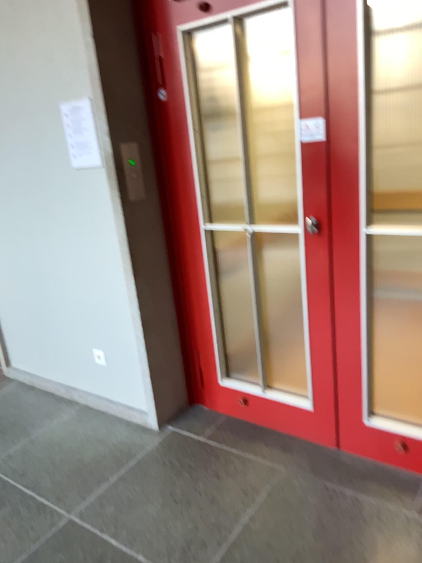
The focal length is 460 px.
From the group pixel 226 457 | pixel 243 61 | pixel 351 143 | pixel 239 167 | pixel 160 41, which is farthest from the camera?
pixel 239 167

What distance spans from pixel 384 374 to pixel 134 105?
2.17 m

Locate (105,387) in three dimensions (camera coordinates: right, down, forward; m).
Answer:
(-0.63, 0.64, 2.76)

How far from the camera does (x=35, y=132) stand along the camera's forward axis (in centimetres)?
243

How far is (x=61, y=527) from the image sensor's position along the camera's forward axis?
6.42ft

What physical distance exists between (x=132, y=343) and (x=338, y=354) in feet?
3.49

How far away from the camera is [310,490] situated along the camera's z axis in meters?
2.01

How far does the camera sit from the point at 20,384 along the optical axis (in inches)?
127

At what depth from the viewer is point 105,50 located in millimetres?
2004

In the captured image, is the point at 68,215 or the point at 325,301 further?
the point at 68,215

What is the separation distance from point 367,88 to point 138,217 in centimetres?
115

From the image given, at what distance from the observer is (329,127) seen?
70.2 inches

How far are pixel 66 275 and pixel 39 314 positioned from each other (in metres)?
0.46

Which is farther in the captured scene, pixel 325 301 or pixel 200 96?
pixel 200 96

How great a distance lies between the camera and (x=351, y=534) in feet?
5.83

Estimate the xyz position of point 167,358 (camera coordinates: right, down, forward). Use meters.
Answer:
(-0.24, 0.43, 2.52)

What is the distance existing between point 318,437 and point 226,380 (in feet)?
1.85

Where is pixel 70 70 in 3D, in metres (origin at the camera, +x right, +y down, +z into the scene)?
(-0.65, -0.97, 2.15)

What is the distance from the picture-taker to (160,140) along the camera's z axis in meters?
2.28

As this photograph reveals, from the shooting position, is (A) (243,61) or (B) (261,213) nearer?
(A) (243,61)

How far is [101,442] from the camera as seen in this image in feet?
8.17

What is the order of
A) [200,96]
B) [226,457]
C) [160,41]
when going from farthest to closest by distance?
[200,96] → [226,457] → [160,41]

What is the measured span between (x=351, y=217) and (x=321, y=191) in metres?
0.17
